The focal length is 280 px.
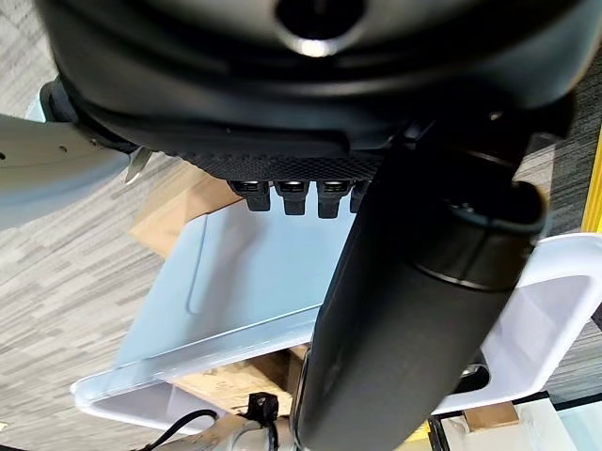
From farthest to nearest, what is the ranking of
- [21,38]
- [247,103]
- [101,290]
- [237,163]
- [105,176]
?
[101,290] → [21,38] → [105,176] → [237,163] → [247,103]

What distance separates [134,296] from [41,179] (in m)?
1.01

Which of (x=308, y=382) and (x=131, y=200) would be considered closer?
(x=308, y=382)

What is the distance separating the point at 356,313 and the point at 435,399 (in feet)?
0.10

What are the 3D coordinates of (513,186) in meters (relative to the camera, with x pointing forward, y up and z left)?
(0.047, 0.008, -0.032)

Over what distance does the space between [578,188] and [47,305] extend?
1836 mm

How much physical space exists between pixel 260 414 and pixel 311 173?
32.8cm

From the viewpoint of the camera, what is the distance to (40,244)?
0.86 m

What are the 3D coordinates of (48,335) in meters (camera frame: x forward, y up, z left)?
(1.221, -0.427, 1.151)

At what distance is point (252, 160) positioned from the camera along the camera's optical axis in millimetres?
75

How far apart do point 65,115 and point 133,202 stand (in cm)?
56.4

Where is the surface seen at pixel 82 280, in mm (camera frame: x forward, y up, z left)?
(981, -150, 801)

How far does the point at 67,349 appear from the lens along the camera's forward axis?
4.333 ft

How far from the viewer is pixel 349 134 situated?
0.06m

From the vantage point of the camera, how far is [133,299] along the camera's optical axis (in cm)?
107.6

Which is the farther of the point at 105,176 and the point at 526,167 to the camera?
the point at 526,167

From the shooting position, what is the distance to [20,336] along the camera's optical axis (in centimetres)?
120.8

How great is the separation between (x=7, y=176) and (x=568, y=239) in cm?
39.0

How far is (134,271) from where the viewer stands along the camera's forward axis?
964mm

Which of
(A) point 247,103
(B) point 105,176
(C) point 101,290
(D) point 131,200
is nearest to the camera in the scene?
(A) point 247,103

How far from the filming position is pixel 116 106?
55mm

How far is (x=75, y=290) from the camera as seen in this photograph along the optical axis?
101.7 cm

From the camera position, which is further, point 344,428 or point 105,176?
point 105,176
